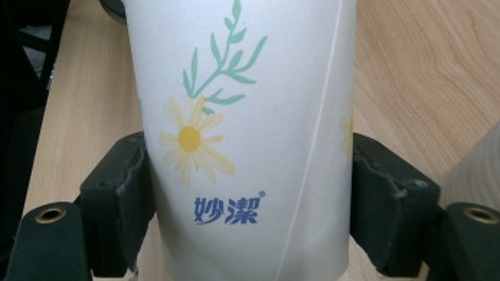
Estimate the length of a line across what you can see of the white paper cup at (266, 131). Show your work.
Actual size ≈ 5.0 cm
Endpoints: (144, 131), (350, 131)
Size in pixels = 350 - 144 = 206 px
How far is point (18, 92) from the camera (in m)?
0.359
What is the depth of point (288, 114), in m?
0.067
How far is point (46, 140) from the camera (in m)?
0.251
